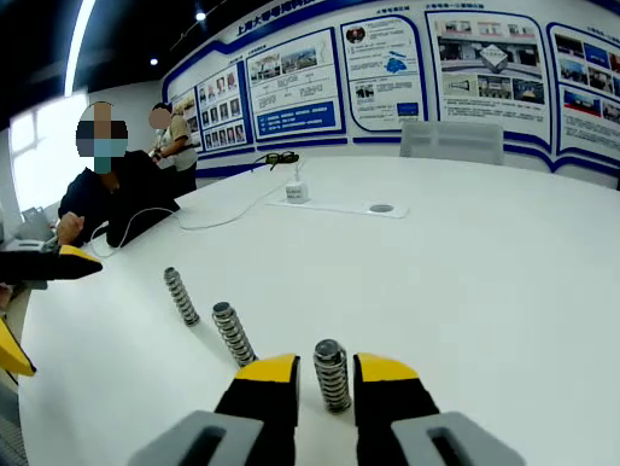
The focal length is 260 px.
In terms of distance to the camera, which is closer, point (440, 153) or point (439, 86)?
point (440, 153)

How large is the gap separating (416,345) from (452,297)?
6.7 centimetres

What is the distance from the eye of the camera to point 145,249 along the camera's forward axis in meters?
0.405

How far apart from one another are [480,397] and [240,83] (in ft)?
10.810

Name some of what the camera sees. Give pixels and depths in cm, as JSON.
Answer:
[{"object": "white power strip", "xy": [341, 209], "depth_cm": 43.5}]

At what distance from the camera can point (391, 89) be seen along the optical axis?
5.824ft

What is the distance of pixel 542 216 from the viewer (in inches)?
11.89

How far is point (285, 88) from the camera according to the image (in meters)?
2.330

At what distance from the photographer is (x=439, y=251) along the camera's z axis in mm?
267

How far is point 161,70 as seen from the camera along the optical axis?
136.82 inches

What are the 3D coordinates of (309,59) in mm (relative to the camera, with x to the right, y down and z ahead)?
(-35, -1667, 2037)

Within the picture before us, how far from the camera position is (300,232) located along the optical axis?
0.373 metres

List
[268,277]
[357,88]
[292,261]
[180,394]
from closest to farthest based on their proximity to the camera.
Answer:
[180,394] < [268,277] < [292,261] < [357,88]

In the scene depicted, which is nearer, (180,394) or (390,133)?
(180,394)

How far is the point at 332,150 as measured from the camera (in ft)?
7.763

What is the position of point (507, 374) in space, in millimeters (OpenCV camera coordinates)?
(128, 95, 110)

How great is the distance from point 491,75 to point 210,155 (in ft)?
11.779

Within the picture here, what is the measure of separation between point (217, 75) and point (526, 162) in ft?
11.741
